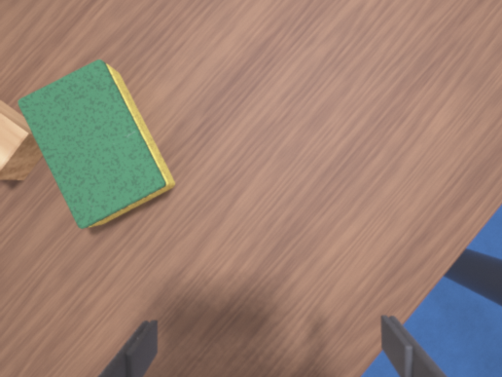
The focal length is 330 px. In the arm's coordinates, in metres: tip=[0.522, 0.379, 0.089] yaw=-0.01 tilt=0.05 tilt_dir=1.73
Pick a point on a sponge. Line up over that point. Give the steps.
Sponge: pixel (95, 144)
Spot straight below the gripper: (270, 260)
Offset right in the image ≈ -0.111 m
Offset up in the image ≈ 0.081 m
Image right, in the arm's axes = (cos(yaw), sin(yaw)) = (cos(-0.01), sin(-0.01)) = (1.000, -0.010)
Image up, in the arm's axes = (-sin(yaw), cos(yaw)) = (0.010, 1.000)
Move = offset right · image right + offset up · image up = -0.111 · (1.000, -0.010) + 0.081 · (0.010, 1.000) = (-0.110, 0.082) m
New position = tip + move = (0.522, 0.379) + (-0.110, 0.082) = (0.412, 0.461) m
Distance to move = √((-0.110)² + 0.082²) = 0.137 m
Lined up before the move (within 0.02 m)? 0.137 ≥ 0.02, so no
